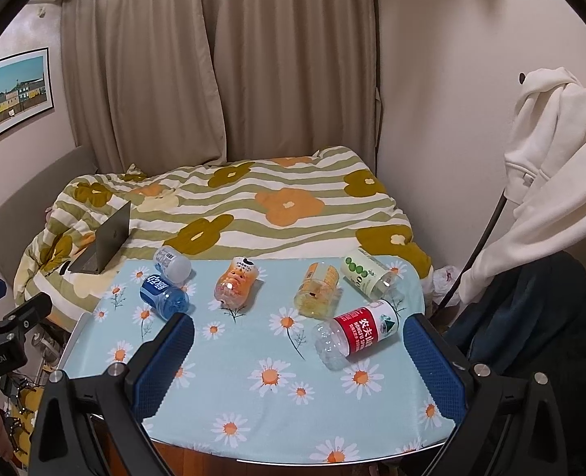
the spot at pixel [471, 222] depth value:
68.3 cm.
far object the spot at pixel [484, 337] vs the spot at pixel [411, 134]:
The spot at pixel [411, 134].
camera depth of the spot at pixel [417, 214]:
106.6 cm.
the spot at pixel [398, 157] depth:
122.0 cm.
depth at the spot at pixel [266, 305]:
44.0 cm.
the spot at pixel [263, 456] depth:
22.7 cm.
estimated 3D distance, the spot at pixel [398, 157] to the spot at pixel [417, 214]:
36.2 cm.
